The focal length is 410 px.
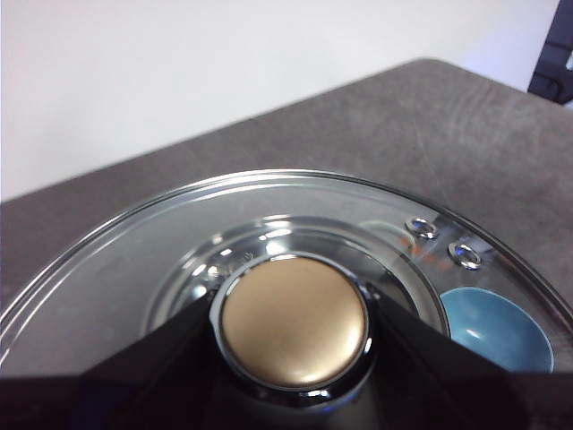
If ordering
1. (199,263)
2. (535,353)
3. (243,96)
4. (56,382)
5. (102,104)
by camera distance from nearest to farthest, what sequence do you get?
(56,382) < (199,263) < (535,353) < (102,104) < (243,96)

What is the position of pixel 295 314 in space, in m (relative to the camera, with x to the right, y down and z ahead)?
(0.001, 0.024, 0.098)

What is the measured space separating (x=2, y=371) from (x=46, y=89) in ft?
1.948

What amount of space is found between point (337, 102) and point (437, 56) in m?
0.412

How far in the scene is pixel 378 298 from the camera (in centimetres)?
11.7

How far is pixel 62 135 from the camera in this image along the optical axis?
0.667 meters

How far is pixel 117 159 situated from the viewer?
29.34 inches

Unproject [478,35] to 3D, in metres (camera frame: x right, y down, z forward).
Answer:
(0.523, -0.509, 1.153)

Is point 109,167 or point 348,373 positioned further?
point 109,167

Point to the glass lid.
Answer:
[135, 279]

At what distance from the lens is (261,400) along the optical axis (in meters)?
0.088

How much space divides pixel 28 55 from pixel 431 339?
0.683 meters

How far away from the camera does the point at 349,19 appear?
0.864 metres

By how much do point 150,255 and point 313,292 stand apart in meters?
0.106

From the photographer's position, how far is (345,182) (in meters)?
0.216

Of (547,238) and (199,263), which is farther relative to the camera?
(547,238)

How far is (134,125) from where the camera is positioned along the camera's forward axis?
72.9 cm

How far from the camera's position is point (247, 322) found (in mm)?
97
